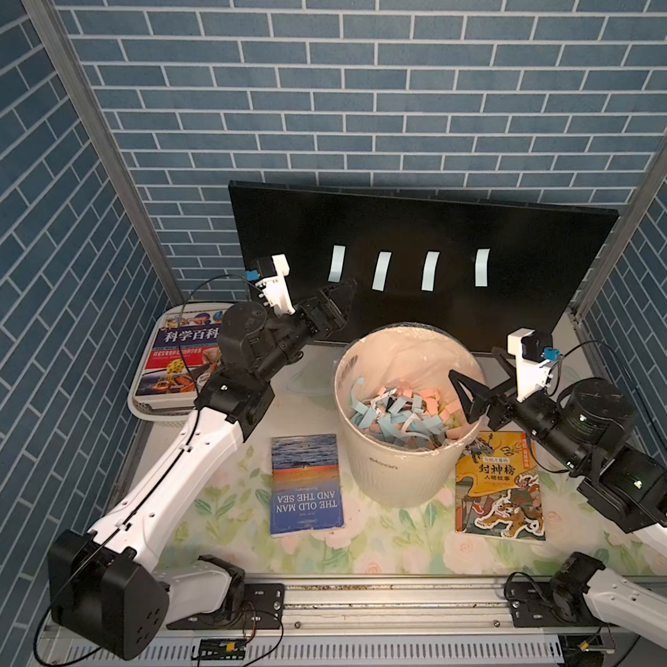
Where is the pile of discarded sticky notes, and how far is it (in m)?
(402, 416), 0.857 m
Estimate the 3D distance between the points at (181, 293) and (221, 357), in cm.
77.7
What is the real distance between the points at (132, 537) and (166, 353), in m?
0.644
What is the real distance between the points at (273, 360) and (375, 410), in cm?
32.7
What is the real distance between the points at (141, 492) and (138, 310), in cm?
73.6
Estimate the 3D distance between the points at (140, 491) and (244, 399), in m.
0.153
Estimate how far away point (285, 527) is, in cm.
82.0
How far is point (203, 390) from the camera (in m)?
0.544
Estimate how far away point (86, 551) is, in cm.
42.5
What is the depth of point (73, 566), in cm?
38.8
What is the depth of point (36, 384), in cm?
70.5
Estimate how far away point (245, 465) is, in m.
0.925
